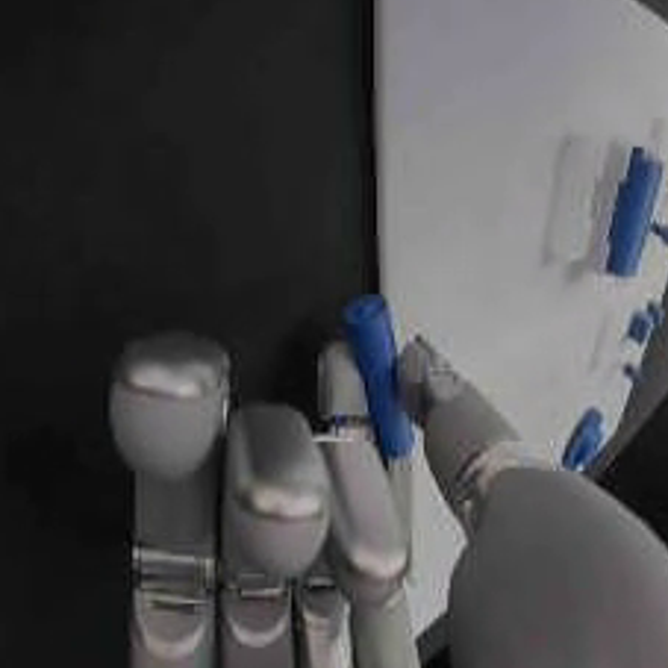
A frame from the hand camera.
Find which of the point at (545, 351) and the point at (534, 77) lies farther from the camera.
The point at (545, 351)

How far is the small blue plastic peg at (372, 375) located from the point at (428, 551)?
15.6cm

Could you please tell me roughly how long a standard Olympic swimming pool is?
A standard Olympic swimming pool is 50 metres long.

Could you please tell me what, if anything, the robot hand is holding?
The robot hand is holding a blue cylindrical piece between its fingers and thumb.

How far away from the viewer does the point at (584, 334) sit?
25.3cm

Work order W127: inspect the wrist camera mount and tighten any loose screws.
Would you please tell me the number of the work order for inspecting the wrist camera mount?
The work order number is W127.

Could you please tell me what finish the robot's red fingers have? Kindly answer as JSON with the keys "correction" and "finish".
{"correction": "The robot's fingers are grey, not red.", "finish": "smooth and slightly shiny"}

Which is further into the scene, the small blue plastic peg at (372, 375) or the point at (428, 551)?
The point at (428, 551)

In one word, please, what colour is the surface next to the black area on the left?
White

